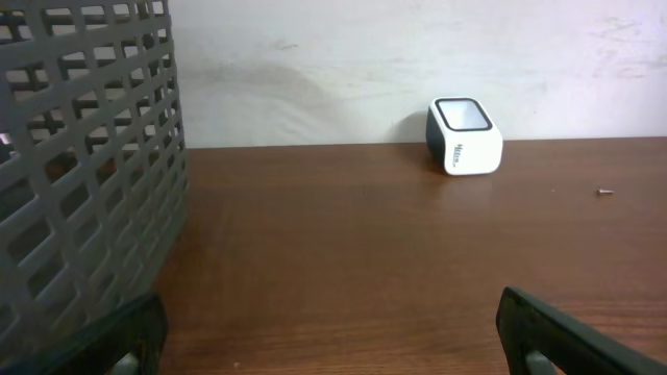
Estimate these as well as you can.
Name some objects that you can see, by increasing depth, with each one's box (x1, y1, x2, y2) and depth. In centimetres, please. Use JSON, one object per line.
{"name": "gray plastic basket", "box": [0, 0, 189, 367], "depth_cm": 21.0}
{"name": "white cube device", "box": [426, 98, 503, 175], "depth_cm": 49.5}

